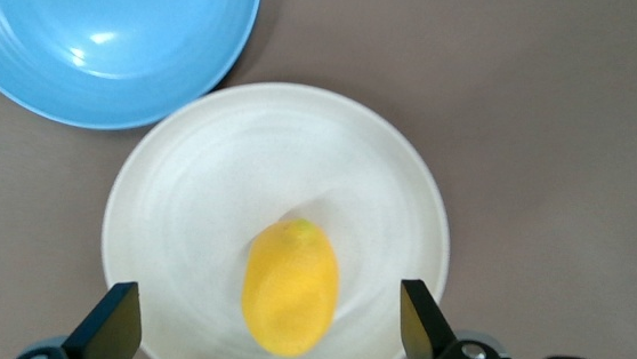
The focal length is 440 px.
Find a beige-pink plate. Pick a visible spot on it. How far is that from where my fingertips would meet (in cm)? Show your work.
Where the fingertips would meet: pixel (270, 288), depth ≈ 16.4 cm
Beige-pink plate: pixel (217, 160), depth ≈ 28.2 cm
Forward = object depth - fingertip depth = 28.2 - 16.4 = 11.8 cm
Right of the fingertips ≈ -4.2 cm
Down from the fingertips ≈ -3.9 cm
Total distance = √(forward² + right² + down²) = √(11.8² + (-4.2)² + (-3.9)²) = 13.1 cm
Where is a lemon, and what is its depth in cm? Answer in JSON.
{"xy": [292, 286], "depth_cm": 24.3}
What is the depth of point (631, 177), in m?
0.302
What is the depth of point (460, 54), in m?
0.288
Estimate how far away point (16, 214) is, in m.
0.299
